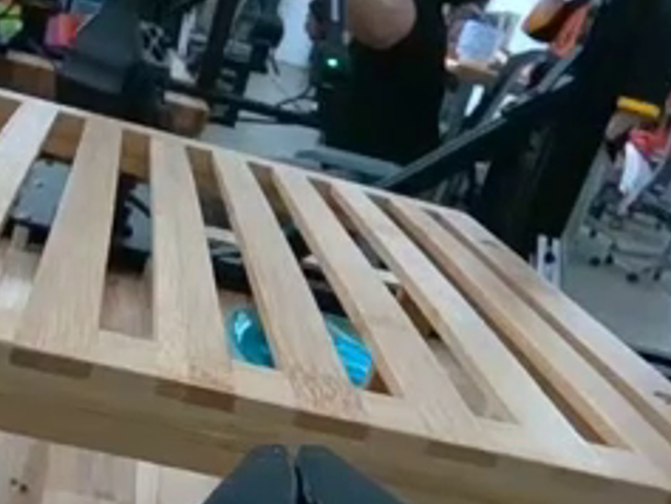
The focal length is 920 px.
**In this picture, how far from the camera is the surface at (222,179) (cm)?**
Roughly 34.2 centimeters

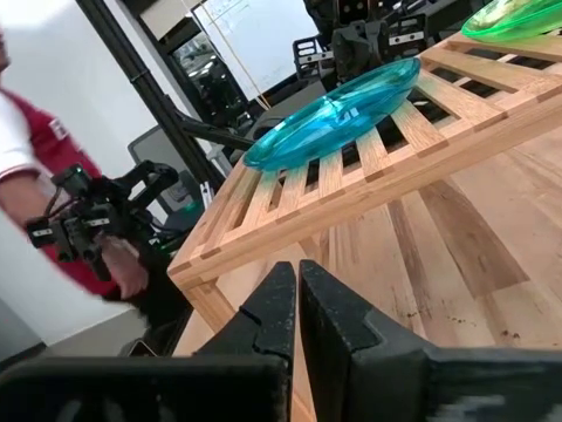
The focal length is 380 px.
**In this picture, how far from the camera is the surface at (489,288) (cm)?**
Roughly 32.8 centimeters

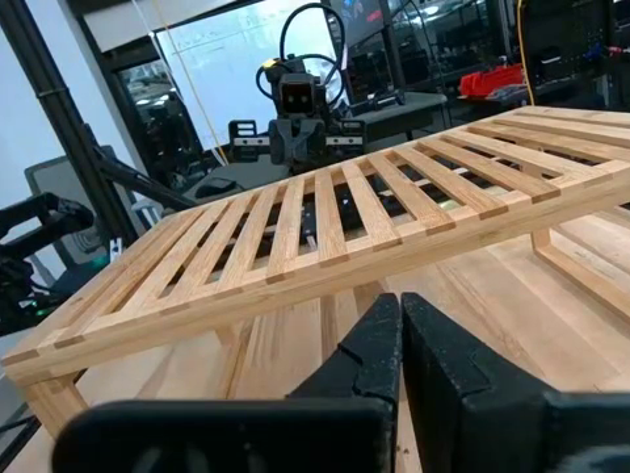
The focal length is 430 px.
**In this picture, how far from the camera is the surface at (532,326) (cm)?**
Roughly 37.2 centimeters

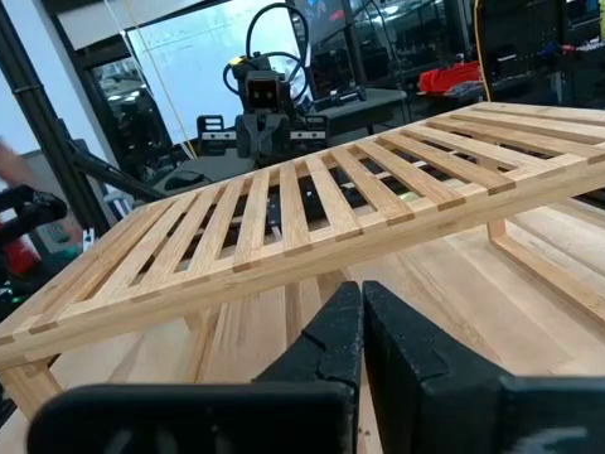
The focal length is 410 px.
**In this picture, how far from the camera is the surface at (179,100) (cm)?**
Roughly 355.2 centimeters

